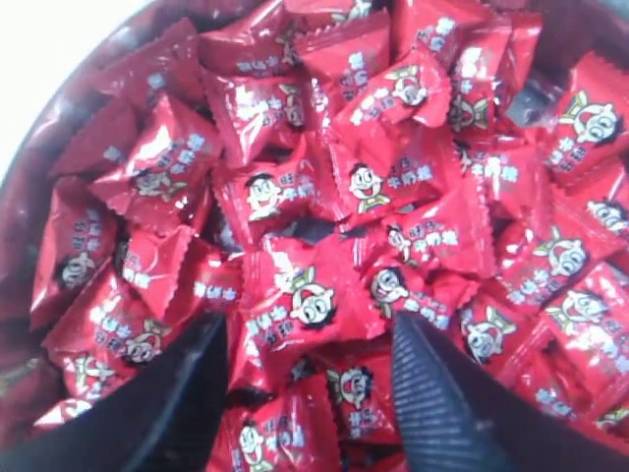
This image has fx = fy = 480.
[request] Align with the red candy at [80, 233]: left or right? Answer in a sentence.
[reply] I'd say left.
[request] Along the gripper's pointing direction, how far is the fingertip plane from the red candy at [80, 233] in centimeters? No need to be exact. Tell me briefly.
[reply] 4 centimeters in the pointing direction.
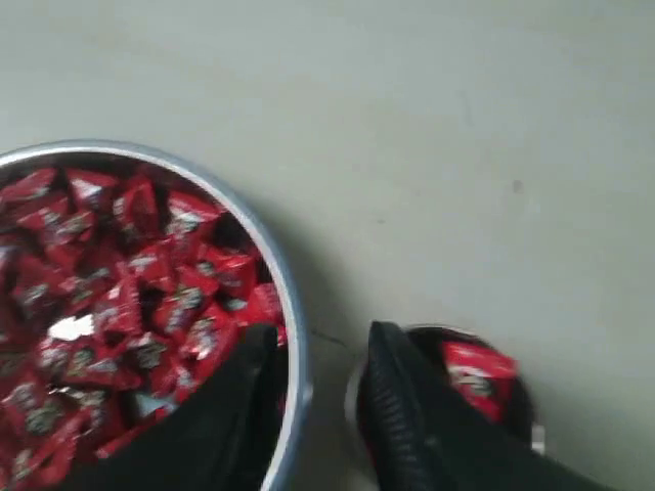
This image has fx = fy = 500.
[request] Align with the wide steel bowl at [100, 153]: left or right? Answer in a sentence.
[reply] I'd say left.
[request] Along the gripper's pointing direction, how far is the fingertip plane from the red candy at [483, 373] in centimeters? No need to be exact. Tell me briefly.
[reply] 5 centimeters in the pointing direction.
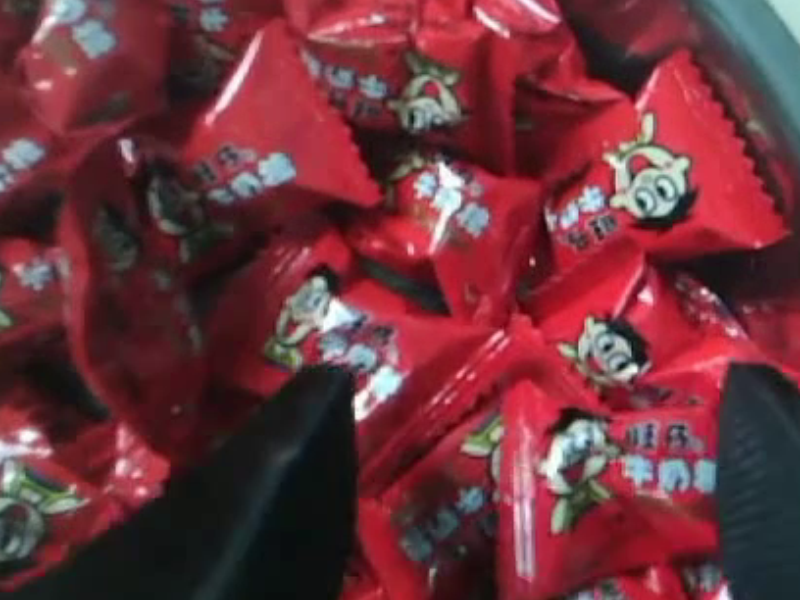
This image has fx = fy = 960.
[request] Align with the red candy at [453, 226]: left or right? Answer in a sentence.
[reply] I'd say left.
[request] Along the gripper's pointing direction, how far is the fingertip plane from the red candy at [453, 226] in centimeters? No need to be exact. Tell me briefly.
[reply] 3 centimeters in the pointing direction.
